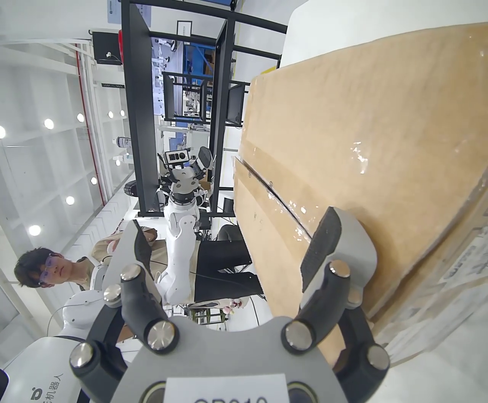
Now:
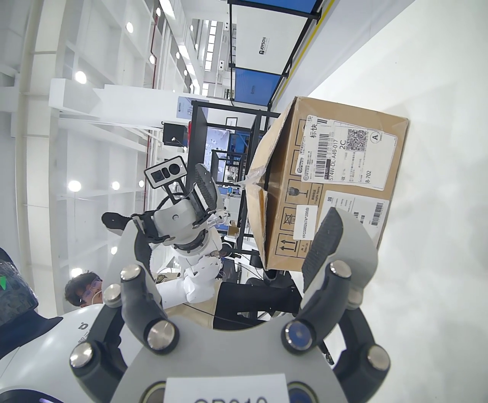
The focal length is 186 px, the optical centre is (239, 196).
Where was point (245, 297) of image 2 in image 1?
[225, 255]
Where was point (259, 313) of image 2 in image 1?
[238, 267]
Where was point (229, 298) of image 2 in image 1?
[209, 258]
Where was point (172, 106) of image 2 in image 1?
[101, 8]
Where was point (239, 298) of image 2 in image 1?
[219, 257]
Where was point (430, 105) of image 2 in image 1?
out of view
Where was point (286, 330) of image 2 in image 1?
on the gripper
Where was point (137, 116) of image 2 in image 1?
[53, 26]
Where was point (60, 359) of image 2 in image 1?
out of view
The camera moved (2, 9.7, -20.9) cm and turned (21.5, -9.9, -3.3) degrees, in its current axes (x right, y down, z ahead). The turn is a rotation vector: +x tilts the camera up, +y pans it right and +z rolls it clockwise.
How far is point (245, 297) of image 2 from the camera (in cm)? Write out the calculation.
Match in image 1: (225, 255)
Lens distortion: small
Corrected for the turn = (225, 255) rotated by (-21.5, 9.9, 3.3) degrees = (252, 347)
Parallax in y = 347 - 297 = 50 px
Pixels from centre = 347 - 196 = 151 px
Depth = (focal length * move down - pixels from centre * move ahead) / parallax = (186 * 9.7 - 151 * (-20.9)) / 50 = (1804.2 - (-3155.9)) / 50 = 4960.1 / 50 = 99.2 cm
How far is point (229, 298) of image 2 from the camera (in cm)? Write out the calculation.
Match in image 1: (209, 258)
Lens distortion: small
Corrected for the turn = (209, 258) rotated by (-21.5, 9.9, 3.3) degrees = (232, 348)
Parallax in y = 348 - 298 = 50 px
Pixels from centre = 348 - 196 = 152 px
Depth = (focal length * move down - pixels from centre * move ahead) / parallax = (186 * 9.7 - 152 * (-20.9)) / 50 = (1804.2 - (-3176.8)) / 50 = 4981 / 50 = 99.6 cm
